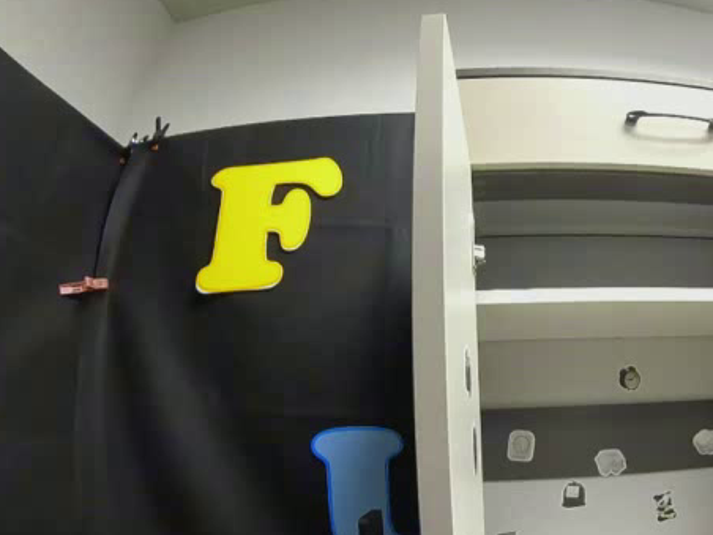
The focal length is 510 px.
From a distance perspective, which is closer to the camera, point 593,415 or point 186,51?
point 593,415

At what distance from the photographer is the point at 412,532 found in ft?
2.22

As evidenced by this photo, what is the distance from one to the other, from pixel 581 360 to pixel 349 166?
59.9 centimetres

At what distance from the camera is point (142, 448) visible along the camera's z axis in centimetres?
75.0

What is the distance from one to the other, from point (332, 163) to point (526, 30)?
2.013ft

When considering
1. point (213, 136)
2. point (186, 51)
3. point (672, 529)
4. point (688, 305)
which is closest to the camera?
point (688, 305)

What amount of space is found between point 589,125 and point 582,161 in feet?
0.18

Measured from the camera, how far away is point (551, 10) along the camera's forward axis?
3.559 feet

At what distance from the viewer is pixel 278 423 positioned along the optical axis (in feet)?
2.55

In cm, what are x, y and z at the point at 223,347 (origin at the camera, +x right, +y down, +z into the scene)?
(-23.3, 14.4, 84.4)

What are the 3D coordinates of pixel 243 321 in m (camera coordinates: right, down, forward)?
(-0.197, 0.096, 0.860)

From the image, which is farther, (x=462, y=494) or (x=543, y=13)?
(x=543, y=13)

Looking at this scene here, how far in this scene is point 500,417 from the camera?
66.6 cm

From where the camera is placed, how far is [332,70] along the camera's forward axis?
114.0 cm

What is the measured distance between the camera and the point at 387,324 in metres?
0.82

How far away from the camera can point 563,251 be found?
0.71 metres

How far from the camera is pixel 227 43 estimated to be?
1.30 meters

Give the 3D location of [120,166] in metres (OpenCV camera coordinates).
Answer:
(-0.525, -0.278, 1.016)

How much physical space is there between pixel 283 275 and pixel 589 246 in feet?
1.68

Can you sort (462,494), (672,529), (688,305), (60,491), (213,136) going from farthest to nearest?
(213,136) → (60,491) → (672,529) → (688,305) → (462,494)

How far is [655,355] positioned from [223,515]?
0.73m

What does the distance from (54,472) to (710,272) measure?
45.43 inches

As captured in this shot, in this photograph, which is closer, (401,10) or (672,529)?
(672,529)
